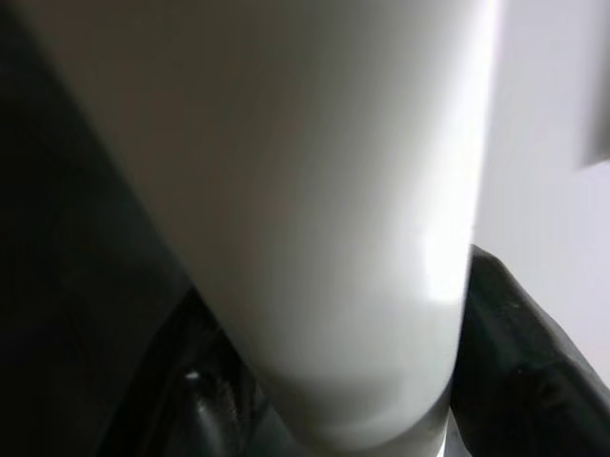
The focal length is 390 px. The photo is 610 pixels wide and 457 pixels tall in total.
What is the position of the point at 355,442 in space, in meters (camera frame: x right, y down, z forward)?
(0.008, 0.036, 0.064)

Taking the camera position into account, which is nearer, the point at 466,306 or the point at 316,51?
the point at 316,51

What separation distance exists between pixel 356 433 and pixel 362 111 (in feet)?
0.17

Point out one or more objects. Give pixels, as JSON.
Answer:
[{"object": "leg", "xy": [315, 190]}]

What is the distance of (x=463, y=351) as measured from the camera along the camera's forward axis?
0.208 feet

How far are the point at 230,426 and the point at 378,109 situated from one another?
53 millimetres

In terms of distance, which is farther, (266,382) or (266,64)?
(266,382)

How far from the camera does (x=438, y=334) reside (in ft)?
0.19

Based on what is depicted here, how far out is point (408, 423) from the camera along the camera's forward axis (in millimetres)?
64

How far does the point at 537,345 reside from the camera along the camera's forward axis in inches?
2.28

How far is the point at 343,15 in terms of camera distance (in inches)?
1.61

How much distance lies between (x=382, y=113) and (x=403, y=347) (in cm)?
3.3

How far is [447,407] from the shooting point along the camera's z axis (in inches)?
2.73

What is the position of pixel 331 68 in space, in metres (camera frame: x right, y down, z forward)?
(0.003, -0.018, 0.043)

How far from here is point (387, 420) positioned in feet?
0.20

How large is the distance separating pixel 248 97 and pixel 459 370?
0.06 metres

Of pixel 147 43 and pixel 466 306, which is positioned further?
pixel 466 306

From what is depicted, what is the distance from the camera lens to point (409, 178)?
5.2cm
